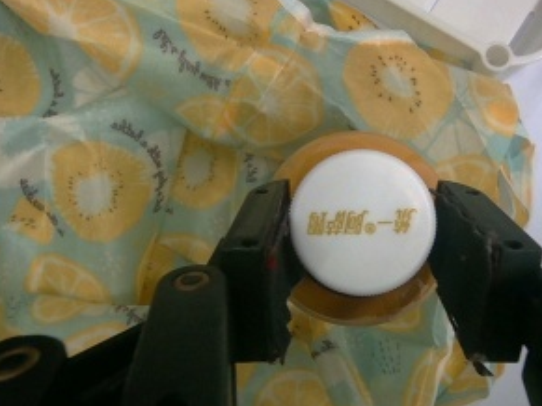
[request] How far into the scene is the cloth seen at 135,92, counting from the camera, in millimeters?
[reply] 173 mm
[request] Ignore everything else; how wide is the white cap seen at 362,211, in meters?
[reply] 0.032 m
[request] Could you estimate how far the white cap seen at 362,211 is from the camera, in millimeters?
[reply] 91 mm
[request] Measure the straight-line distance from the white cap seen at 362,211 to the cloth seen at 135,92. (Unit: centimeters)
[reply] 13.2 cm
